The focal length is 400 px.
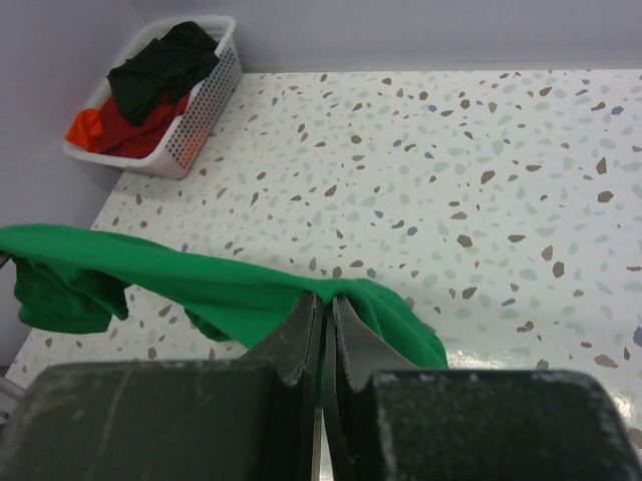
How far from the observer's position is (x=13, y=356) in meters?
0.72

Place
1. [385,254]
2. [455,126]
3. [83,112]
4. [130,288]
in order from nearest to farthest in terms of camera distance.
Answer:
[385,254] → [455,126] → [130,288] → [83,112]

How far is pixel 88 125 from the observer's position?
2.450ft

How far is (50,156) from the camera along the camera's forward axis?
0.73 m

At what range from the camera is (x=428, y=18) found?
60.8 cm

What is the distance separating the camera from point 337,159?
64.2 centimetres

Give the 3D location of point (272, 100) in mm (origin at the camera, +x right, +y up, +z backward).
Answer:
(-109, 281, -758)

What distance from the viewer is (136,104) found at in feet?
2.27

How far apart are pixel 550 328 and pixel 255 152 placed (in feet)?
1.76

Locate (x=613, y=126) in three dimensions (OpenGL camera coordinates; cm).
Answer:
(37.4, 15.8, -51.3)

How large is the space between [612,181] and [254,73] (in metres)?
0.66

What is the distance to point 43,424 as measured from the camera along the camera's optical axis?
31 millimetres

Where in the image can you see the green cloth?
[201, 286]

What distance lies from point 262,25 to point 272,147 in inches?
9.62

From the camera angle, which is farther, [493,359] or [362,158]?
[362,158]

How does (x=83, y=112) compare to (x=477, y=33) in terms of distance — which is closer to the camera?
(x=477, y=33)

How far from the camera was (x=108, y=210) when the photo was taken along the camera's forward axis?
2.569ft

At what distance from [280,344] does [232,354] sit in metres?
0.50
